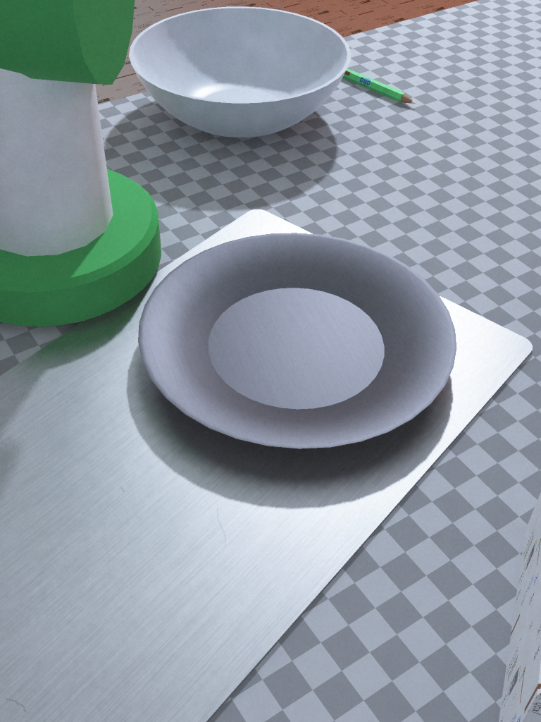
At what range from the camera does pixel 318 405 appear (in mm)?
465

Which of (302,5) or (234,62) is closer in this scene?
(234,62)

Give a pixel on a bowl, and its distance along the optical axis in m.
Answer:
(239, 68), 0.748 m

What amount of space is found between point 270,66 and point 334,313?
32.6 cm

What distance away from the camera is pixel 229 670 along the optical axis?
1.178ft

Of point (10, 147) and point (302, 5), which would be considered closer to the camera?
point (10, 147)

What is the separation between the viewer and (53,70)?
0.419 m

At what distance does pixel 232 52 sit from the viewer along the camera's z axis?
0.748 metres

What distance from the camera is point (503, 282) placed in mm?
557

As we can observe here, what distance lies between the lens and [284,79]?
0.738 meters

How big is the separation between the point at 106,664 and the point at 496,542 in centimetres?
19.4

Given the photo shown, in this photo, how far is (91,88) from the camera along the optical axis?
47.1cm

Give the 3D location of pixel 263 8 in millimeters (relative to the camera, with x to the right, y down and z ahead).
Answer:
(-6, -313, 739)

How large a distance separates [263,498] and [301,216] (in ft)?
0.837

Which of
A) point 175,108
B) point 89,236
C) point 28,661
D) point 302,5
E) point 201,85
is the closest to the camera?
point 28,661

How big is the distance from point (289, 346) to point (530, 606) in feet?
0.707

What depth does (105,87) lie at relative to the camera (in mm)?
2522

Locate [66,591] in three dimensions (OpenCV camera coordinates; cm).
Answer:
(-9.4, 10.6, 38.5)
